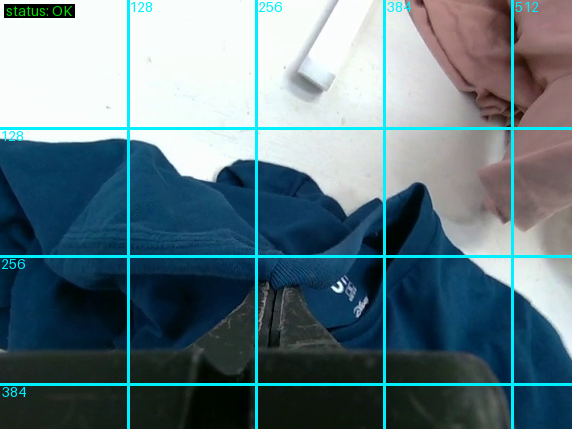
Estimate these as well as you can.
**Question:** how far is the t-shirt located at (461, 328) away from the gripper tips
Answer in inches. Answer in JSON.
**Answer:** {"answer_in": 6.4}

